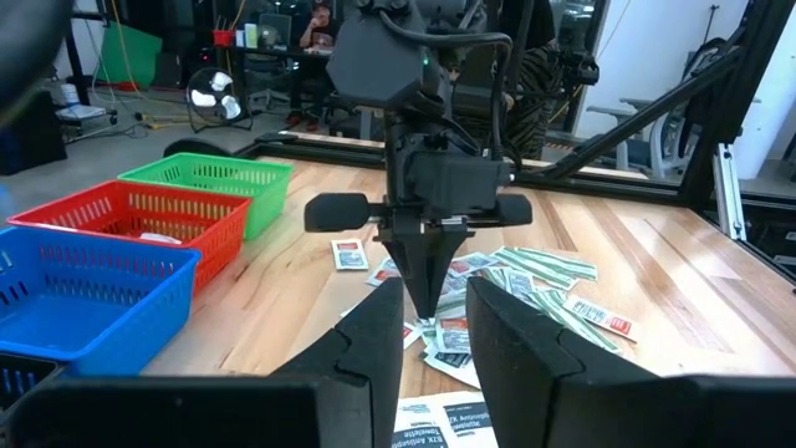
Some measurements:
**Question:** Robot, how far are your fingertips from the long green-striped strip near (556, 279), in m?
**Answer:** about 0.339 meters

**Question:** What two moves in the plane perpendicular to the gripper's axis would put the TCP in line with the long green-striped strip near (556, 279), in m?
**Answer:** right 0.149 meters; down 0.135 meters

